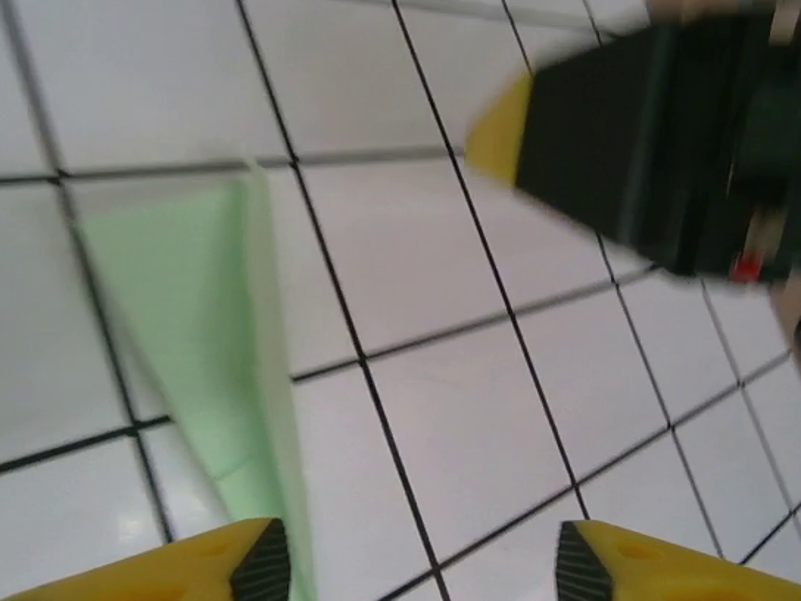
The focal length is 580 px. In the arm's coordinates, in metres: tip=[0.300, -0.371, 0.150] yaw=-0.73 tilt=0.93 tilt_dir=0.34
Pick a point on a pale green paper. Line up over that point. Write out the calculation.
Pale green paper: at (186, 265)
Spot straight below the gripper: (199, 535)
Gap right in the image ≈ -0.017 m
Gap up in the image ≈ 0.104 m
Image right, in the arm's axes = (cos(yaw), sin(yaw)) = (cos(-0.73), sin(-0.73)) = (0.745, -0.667)
Image up, in the arm's axes = (-sin(yaw), cos(yaw)) = (0.667, 0.745)
Move = gap right · image right + gap up · image up = -0.017 · (0.745, -0.667) + 0.104 · (0.667, 0.745) = (0.057, 0.089) m
New position = tip + move = (0.300, -0.371) + (0.057, 0.089) = (0.357, -0.282) m
Length of the move = √(0.057² + 0.089²) = 0.106 m
Lined up before the move (within 0.02 m)? 0.106 ≥ 0.02, so no
